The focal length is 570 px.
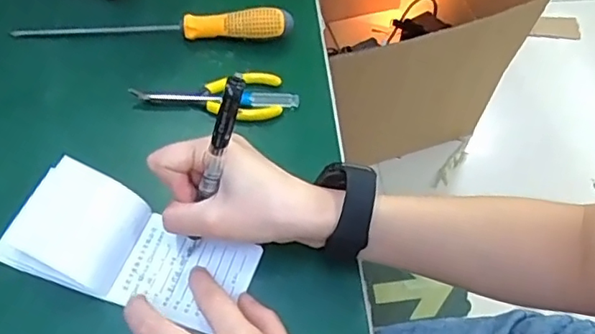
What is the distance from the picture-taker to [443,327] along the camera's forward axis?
56.8cm

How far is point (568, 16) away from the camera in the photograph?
1.402 metres

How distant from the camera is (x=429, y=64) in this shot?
92.0 centimetres

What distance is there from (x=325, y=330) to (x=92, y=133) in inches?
9.56

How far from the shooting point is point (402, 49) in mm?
858

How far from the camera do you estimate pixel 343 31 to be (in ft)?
4.502

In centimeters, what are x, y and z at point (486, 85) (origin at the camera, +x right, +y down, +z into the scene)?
(36.3, -15.6, 105.1)

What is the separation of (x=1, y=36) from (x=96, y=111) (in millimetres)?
118

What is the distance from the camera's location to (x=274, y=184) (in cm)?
38.0

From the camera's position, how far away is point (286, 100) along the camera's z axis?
18.82 inches

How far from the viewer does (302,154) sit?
46.5 centimetres

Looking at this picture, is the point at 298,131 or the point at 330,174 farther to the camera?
the point at 298,131

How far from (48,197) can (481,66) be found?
0.792 meters

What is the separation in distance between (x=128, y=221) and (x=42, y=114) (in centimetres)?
13.9

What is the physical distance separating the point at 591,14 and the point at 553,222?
1.240 metres

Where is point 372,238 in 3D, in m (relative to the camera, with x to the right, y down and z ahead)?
(0.054, 0.050, 0.400)

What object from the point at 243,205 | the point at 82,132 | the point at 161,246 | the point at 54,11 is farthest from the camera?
the point at 54,11

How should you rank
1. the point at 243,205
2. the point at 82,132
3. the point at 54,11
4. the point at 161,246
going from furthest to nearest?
the point at 54,11, the point at 82,132, the point at 161,246, the point at 243,205

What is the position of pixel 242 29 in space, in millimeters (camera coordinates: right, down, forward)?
(-48, -122, 500)

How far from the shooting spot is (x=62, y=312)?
395mm

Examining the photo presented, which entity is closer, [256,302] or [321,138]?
[256,302]

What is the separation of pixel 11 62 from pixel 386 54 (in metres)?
0.529

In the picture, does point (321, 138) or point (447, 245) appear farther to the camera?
point (321, 138)
